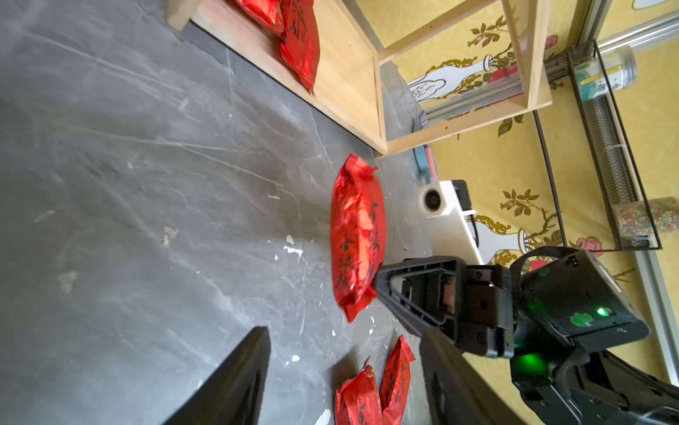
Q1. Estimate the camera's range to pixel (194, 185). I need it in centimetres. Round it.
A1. 16 cm

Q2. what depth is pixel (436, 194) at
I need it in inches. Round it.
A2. 10 in

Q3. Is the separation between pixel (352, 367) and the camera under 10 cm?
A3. nope

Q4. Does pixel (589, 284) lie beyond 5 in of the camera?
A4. yep

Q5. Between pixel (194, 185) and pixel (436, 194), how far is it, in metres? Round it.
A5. 0.22 m

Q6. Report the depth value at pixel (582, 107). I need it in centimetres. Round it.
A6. 56 cm

